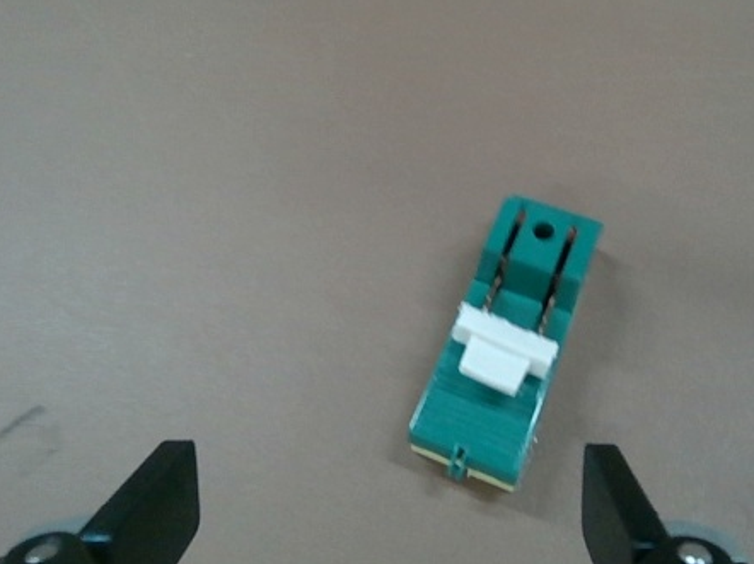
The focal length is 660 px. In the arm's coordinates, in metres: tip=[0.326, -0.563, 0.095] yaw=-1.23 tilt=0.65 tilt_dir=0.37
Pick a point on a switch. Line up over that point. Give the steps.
Switch: pixel (507, 346)
Spot straight below the gripper: (413, 539)
Error right in the picture ≈ 0.037 m
Error up in the picture ≈ 0.058 m
Picture right, in the arm's axes = (cos(yaw), sin(yaw)) = (cos(-1.23), sin(-1.23)) = (0.334, -0.942)
Picture up, in the arm's axes = (-sin(yaw), cos(yaw)) = (0.942, 0.334)
Move = error right · picture right + error up · picture up = 0.037 · (0.334, -0.942) + 0.058 · (0.942, 0.334) = (0.067, -0.015) m
Target = tip + move = (0.326, -0.563) + (0.067, -0.015) = (0.393, -0.578) m
Distance to move = √(0.067² + (-0.015)²) = 0.069 m
Lined up already (within 0.02 m)? 0.069 ≥ 0.02, so no
